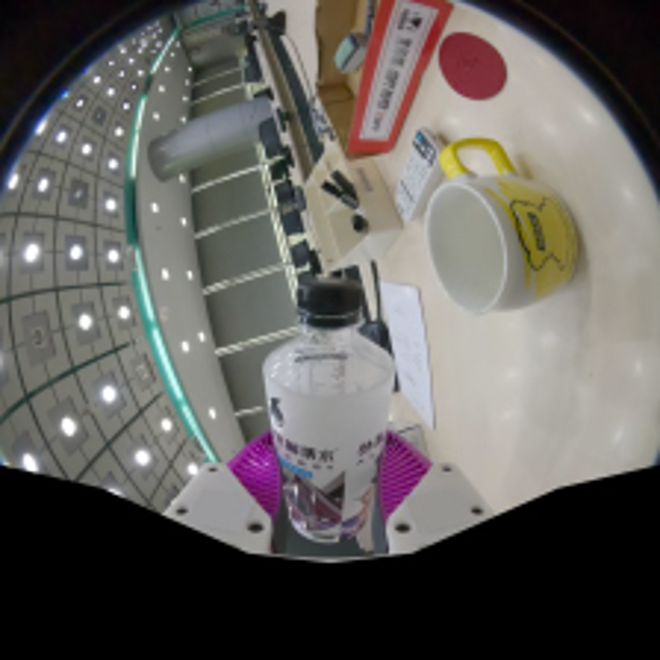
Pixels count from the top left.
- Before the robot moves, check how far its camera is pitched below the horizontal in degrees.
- 4 degrees
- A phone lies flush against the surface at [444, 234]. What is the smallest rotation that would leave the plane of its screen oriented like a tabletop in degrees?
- 50 degrees
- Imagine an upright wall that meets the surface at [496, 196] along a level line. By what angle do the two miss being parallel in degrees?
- 12 degrees
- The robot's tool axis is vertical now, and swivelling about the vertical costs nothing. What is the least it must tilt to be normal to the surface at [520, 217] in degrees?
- 81 degrees
